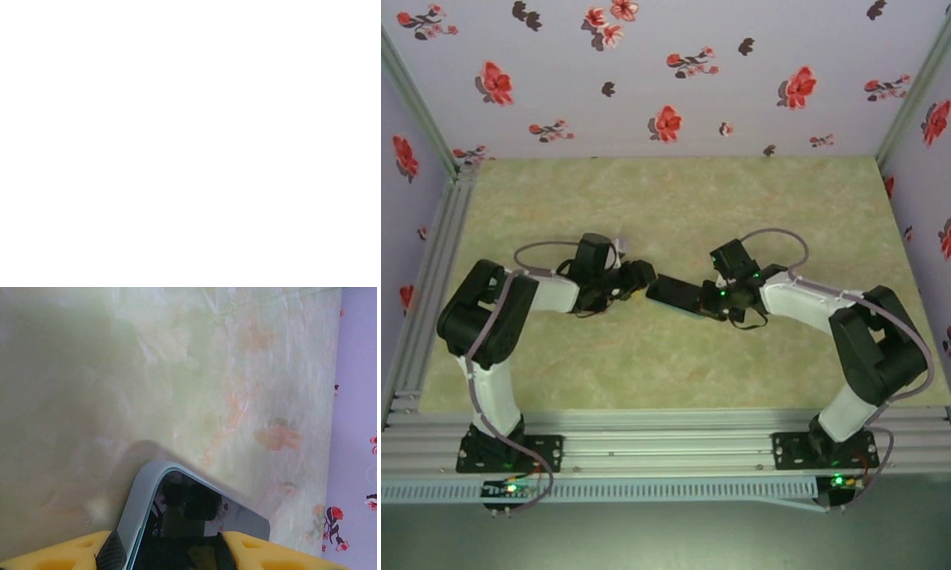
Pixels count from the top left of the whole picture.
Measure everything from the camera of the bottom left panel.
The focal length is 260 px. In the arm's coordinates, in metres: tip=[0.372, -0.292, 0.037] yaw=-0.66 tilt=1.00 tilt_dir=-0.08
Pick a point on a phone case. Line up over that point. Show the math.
Phone case: pixel (139, 502)
Going straight down, the gripper lands at: (146, 522)
Error right in the image ≈ -0.001 m
Error up in the image ≈ 0.008 m
Image right, in the arm's axes = (cos(yaw), sin(yaw)) = (cos(-0.66), sin(-0.66)) = (0.790, -0.613)
Image up, in the arm's axes = (-sin(yaw), cos(yaw)) = (0.613, 0.790)
Move = error right · image right + error up · image up = -0.001 · (0.790, -0.613) + 0.008 · (0.613, 0.790) = (0.004, 0.007) m
Goal = tip + move = (0.372, -0.292) + (0.004, 0.007) = (0.376, -0.285) m
Length of the move = √(0.004² + 0.007²) = 0.008 m
Lined up before moving (within 0.02 m)? 0.008 < 0.02, so yes
